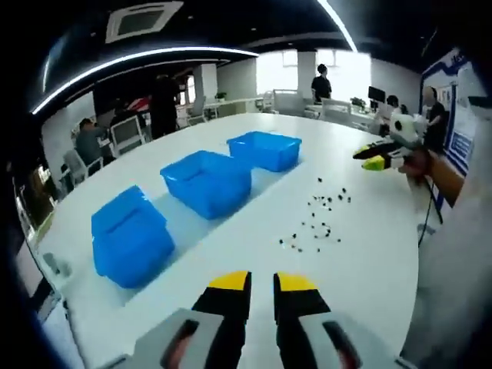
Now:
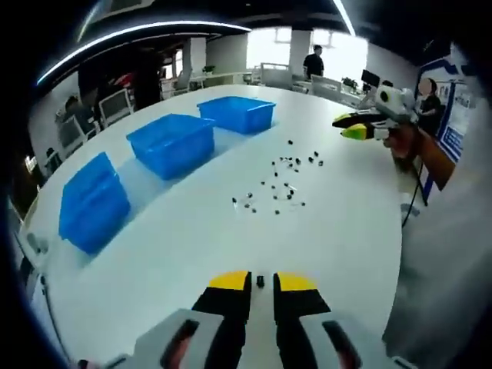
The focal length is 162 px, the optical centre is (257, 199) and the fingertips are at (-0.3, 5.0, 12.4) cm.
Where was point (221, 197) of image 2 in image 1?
[266, 239]
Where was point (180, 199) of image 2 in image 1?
[227, 240]
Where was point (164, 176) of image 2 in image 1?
[206, 216]
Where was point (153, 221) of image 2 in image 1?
[203, 262]
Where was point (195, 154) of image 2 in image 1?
[234, 195]
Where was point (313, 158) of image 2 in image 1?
[342, 195]
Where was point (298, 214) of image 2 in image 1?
[335, 250]
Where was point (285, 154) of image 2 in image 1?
[317, 193]
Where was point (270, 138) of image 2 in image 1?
[301, 177]
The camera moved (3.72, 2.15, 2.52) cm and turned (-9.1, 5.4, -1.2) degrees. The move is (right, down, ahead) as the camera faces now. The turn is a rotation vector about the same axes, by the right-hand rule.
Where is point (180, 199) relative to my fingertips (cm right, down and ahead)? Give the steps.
In image 1: (227, 240)
Lens distortion: too large to triangulate
Depth by eye ≈ 19.2 cm
Right of the camera ≈ -9.9 cm
Down from the camera ≈ 0.0 cm
Offset = (right, down, depth) - fingertips = (-9.9, 0.0, 19.2) - (-0.3, 5.0, 12.4) = (-9.6, -5.0, 6.8) cm
Is that point where the fingertips would close? no
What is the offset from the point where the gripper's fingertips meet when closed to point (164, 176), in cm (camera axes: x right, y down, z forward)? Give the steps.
In image 1: (206, 216)
Lens distortion: too large to triangulate
Depth by eye ≈ 21.1 cm
Right of the camera ≈ -13.9 cm
Down from the camera ≈ -3.5 cm
Offset = (right, down, depth) - fingertips = (-13.9, -3.5, 21.1) - (-0.3, 5.0, 12.4) = (-13.6, -8.5, 8.7) cm
Is that point where the fingertips would close? no
